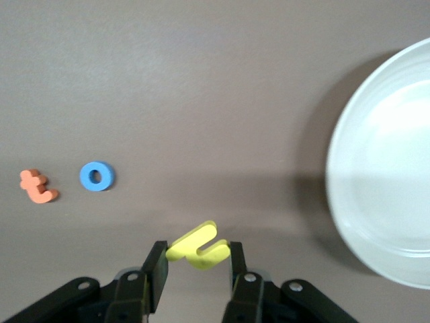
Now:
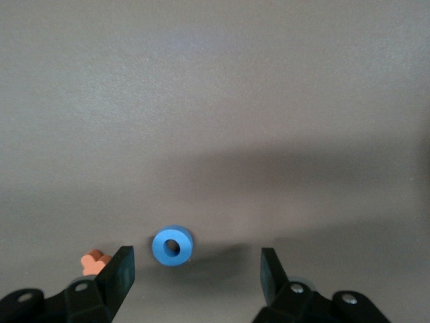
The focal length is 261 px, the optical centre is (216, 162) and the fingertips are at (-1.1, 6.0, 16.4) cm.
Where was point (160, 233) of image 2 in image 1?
[89, 163]
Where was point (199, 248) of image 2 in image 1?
[117, 181]
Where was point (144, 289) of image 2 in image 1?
[67, 205]
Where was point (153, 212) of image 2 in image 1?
[87, 147]
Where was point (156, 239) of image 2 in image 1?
[84, 167]
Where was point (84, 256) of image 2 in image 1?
[24, 171]
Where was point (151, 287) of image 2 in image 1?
[73, 206]
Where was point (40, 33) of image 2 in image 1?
out of view
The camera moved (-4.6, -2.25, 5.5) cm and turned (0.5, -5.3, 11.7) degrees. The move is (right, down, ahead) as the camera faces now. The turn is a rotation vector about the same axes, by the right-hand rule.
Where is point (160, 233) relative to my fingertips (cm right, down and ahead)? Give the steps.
In image 1: (89, 163)
Lens distortion: small
With the camera's turn undone = (89, 163) rotated by (-0.5, 5.3, -11.7) degrees = (120, 188)
Parallax in y = 188 - 233 = -45 px
Pixels from centre = 188 - 162 = 26 px
Depth = (focal length * move down - pixels from centre * move ahead) / parallax = (261 * (-2.25) - 26 * 5.5) / (-45) = (-587.25 - 143) / (-45) = -730.25 / (-45) = 16.2 cm
Right of the camera = (x - centre x) * depth / focal length = (160 - 216) * 16.2 / 261 = -3.5 cm
Down from the camera = (y - centre y) * depth / focal length = (233 - 162) * 16.2 / 261 = 4.4 cm
From the fingertips = (right, down, depth) - fingertips = (-3.5, 4.4, 16.2) - (-1.1, 6.0, 16.4) = (-2.4, -1.6, -0.2) cm
Between the fingers? maybe
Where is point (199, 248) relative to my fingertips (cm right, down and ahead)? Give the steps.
In image 1: (117, 181)
Lens distortion: small
With the camera's turn undone = (117, 181) rotated by (-0.5, 5.3, -11.7) degrees = (149, 199)
Parallax in x = 149 - 199 = -50 px
Pixels from centre = 149 - 216 = -67 px
Depth = (focal length * move right - pixels from centre * move ahead) / parallax = (261 * (-4.6) - (-67) * 5.5) / (-50) = (-1200.6 - (-368.5)) / (-50) = -832.1 / (-50) = 16.6 cm
Right of the camera = (x - centre x) * depth / focal length = (199 - 216) * 16.6 / 261 = -1.1 cm
Down from the camera = (y - centre y) * depth / focal length = (248 - 162) * 16.6 / 261 = 5.5 cm
From the fingertips = (right, down, depth) - fingertips = (-1.1, 5.5, 16.6) - (-1.1, 6.0, 16.4) = (0.0, -0.5, 0.2) cm
Between the fingers? yes
